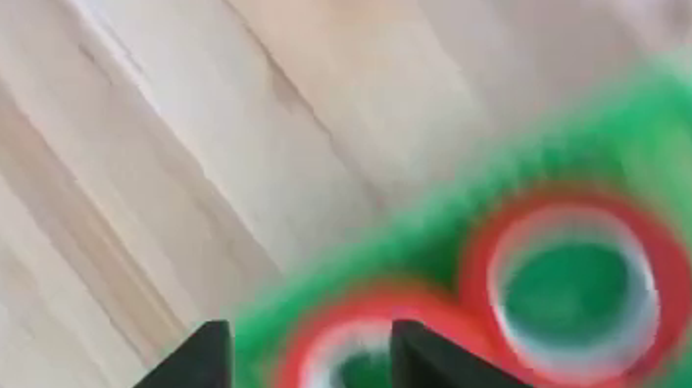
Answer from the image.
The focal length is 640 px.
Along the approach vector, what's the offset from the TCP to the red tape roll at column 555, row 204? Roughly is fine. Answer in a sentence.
The along-axis distance from the fingertips to the red tape roll at column 555, row 204 works out to 8 centimetres.
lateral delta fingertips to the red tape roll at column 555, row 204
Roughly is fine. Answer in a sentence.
The off-center distance of the red tape roll at column 555, row 204 from the gripper centerline is 7 centimetres to the right.
